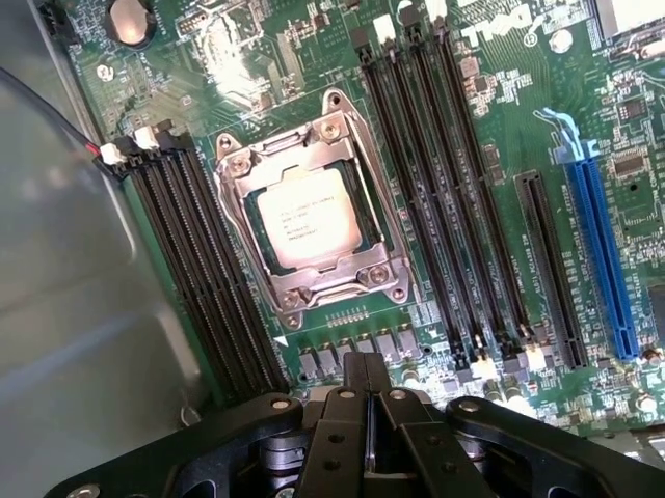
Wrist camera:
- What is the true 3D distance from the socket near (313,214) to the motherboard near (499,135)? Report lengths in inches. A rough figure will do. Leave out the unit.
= 3
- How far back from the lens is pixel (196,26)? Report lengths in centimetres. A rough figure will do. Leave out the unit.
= 19
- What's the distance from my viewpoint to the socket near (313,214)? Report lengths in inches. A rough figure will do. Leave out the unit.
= 7
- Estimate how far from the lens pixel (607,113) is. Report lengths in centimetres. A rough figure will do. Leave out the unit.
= 16
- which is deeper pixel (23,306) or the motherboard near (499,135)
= motherboard near (499,135)
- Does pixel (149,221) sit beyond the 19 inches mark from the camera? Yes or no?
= no
